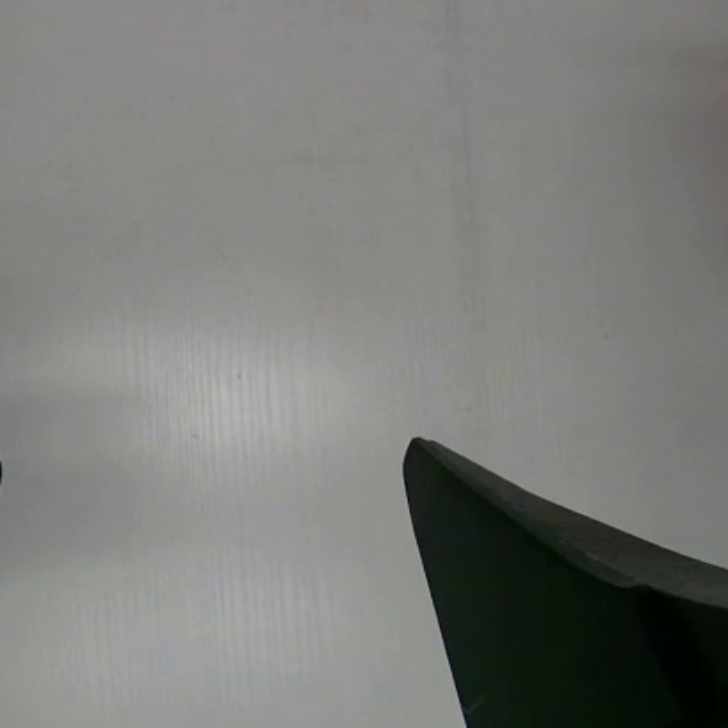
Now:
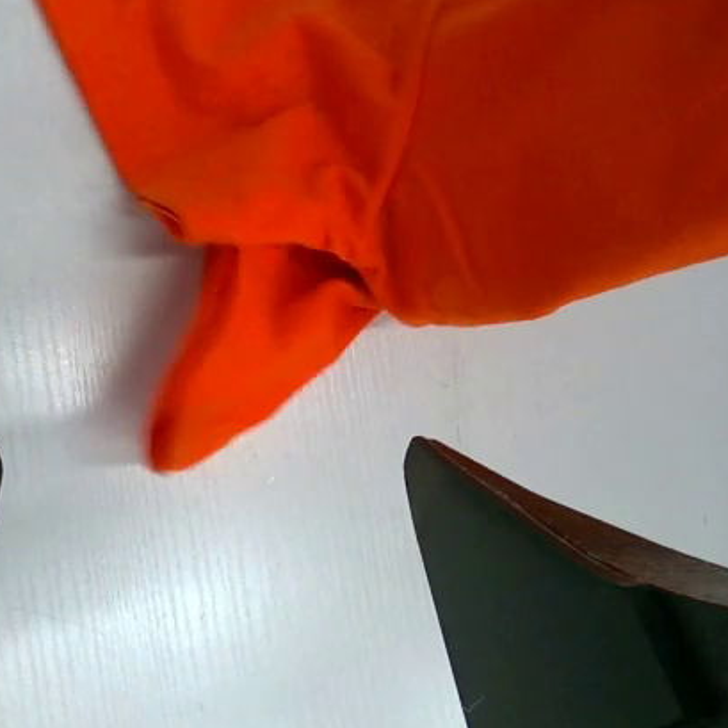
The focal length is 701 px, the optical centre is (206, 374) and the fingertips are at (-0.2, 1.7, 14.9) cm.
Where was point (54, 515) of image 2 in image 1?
[132, 480]
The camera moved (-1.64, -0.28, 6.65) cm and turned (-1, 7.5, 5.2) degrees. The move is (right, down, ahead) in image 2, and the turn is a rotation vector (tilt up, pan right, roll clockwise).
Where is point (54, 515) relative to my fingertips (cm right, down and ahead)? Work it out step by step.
Match in image 1: (132, 480)
Lens distortion: small
Without the rotation = (132, 480) rotated by (1, -7.5, -5.2) degrees = (47, 480)
Disparity in y = 480 - 515 = -35 px
Pixels from centre = 480 - 374 = 106 px
Depth = (focal length * move down - pixels from centre * move ahead) / disparity = (701 * (-0.28) - 106 * 6.65) / (-35) = (-196.28 - 704.9) / (-35) = -901.18 / (-35) = 25.7 cm
Right of the camera = (x - centre x) * depth / focal length = (54 - 206) * 25.7 / 701 = -5.6 cm
Down from the camera = (y - centre y) * depth / focal length = (515 - 374) * 25.7 / 701 = 5.2 cm
Offset = (right, down, depth) - fingertips = (-5.6, 5.2, 25.7) - (-0.2, 1.7, 14.9) = (-5.4, 3.5, 10.8) cm
Would the fingertips close on that exact spot? no
